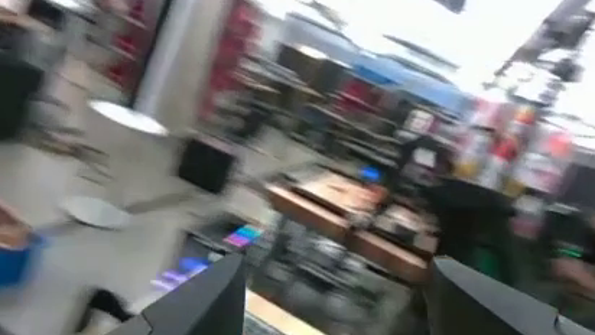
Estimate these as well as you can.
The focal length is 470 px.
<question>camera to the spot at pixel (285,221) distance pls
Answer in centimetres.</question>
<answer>192.8 centimetres</answer>
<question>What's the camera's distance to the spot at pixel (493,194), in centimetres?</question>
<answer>68.0 centimetres</answer>
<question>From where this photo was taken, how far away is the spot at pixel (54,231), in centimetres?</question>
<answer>246.5 centimetres</answer>
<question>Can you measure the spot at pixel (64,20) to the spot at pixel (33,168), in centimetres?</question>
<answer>133.5 centimetres</answer>
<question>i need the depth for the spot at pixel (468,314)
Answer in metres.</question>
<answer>0.081 metres</answer>
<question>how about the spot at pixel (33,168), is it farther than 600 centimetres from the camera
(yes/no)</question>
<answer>No</answer>
